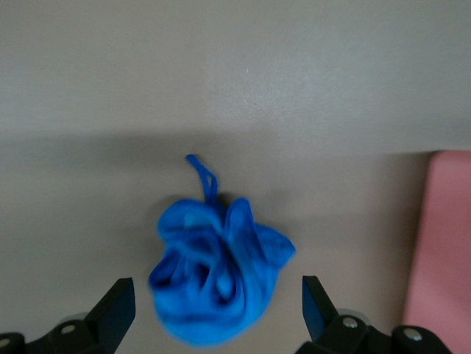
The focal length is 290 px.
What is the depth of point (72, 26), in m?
0.214
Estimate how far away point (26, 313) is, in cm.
26.3
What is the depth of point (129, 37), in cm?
21.7
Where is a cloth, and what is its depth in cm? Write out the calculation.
Pixel: (213, 280)
Edge pixels: (158, 233), (272, 291)
Apparent span = √((272 − 158)² + (291 − 233)²) = 128 px
Real span ≈ 10.5 cm
Distance = focal length × real span / apparent span = 290 × 10.5 / 128 = 23.8 cm
